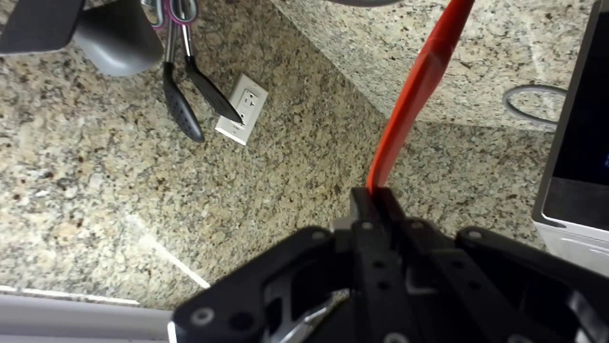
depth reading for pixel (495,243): 0.116 metres
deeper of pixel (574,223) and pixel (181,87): Pixel (181,87)
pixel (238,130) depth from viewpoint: 0.642 metres
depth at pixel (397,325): 0.073 metres
